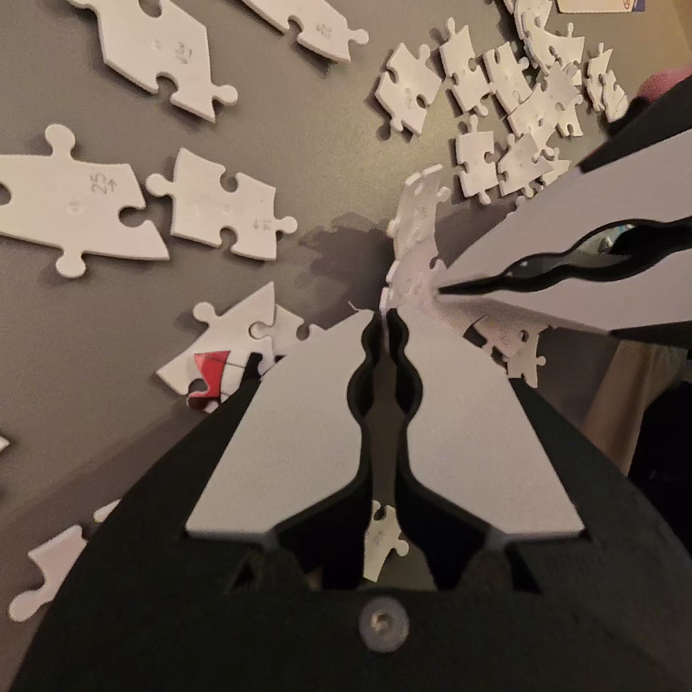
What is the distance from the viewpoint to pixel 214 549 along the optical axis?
6.3cm

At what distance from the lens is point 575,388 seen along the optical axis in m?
0.244

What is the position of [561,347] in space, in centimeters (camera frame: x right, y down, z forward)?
(13.4, 0.1, 23.4)

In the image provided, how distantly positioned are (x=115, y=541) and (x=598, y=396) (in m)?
0.310

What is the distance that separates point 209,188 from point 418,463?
0.099 m

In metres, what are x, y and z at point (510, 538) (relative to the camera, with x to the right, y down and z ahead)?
(0.026, 0.030, 0.060)

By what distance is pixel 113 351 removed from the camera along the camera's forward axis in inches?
4.44

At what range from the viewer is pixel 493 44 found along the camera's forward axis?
19.6 cm

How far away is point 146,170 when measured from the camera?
0.381 feet

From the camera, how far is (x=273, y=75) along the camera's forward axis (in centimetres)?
13.5

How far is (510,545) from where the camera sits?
0.059 m

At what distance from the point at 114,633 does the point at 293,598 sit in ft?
0.077

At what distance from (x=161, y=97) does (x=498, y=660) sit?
145mm

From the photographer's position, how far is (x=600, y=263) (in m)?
0.160

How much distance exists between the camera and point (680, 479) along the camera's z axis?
0.256 m

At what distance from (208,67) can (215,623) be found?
0.137 meters

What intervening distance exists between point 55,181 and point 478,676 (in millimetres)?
128

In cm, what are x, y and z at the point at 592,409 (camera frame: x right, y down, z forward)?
(18.3, 4.7, 27.8)
